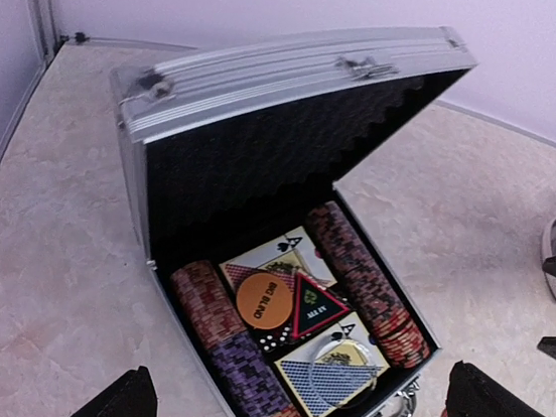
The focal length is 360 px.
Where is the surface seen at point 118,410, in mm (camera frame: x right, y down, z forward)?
(-41, 51, 74)

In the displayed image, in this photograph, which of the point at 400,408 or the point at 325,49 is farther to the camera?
the point at 400,408

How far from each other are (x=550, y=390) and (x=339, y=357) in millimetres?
349

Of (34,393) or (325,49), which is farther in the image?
(34,393)

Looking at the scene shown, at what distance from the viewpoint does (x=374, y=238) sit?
0.392 metres

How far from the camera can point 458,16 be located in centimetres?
43.6

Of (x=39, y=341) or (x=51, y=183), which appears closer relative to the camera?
(x=39, y=341)

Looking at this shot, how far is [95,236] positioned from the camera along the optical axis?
31.5 centimetres

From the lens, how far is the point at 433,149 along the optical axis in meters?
0.497

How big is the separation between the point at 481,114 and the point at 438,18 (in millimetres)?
252

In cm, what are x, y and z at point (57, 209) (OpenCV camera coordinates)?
(-22.5, 0.0, 31.7)

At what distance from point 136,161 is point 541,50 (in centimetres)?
67.3

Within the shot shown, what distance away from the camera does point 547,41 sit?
443 mm

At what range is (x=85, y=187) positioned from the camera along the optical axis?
1.101 ft

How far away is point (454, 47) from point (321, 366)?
0.260 metres

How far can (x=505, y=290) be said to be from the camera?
15.89 inches

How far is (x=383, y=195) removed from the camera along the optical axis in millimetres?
426

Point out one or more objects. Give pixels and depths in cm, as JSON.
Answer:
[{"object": "briefcase", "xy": [275, 74], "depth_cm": 12.6}]
